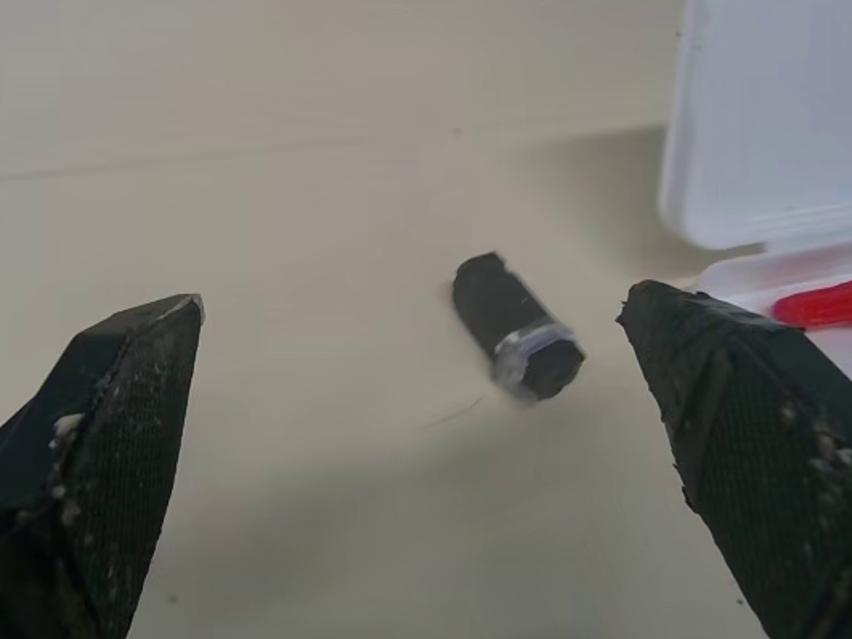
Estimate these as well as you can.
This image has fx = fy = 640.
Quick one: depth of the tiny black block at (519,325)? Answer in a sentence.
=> Seen from the camera, the tiny black block at (519,325) lies at a depth of 0.163 metres.
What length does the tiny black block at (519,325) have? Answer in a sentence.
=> The true length of the tiny black block at (519,325), not its pixel size, is 0.041 metres.
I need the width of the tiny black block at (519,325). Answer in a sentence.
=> The estimated width of the tiny black block at (519,325) is 0.020 metres.
